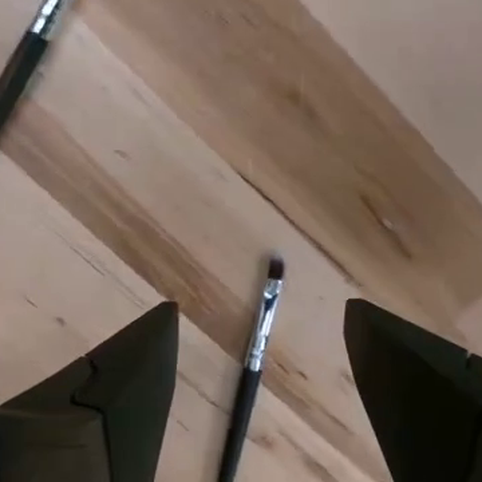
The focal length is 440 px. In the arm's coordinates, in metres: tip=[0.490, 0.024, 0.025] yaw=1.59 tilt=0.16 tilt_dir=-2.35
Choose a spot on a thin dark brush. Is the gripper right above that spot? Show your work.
Thin dark brush: pixel (255, 351)
Spot straight below the gripper: (274, 279)
Gap right in the image ≈ -0.005 m
Gap up in the image ≈ -0.025 m
Image right, in the arm's axes = (cos(yaw), sin(yaw)) = (cos(1.59), sin(1.59)) = (-0.019, 1.000)
Image up, in the arm's axes = (-sin(yaw), cos(yaw)) = (-1.000, -0.019)
Move = gap right × image right + gap up × image up = -0.005 × (-0.019, 1.000) + (-0.025) × (-1.000, -0.019) = (0.025, -0.005) m
Goal = tip + move = (0.490, 0.024) + (0.025, -0.005) = (0.515, 0.019) m
Distance to move = √(0.025² + (-0.005)²) = 0.025 m
Lined up (within 0.02 m)? 0.025 ≥ 0.02, so no
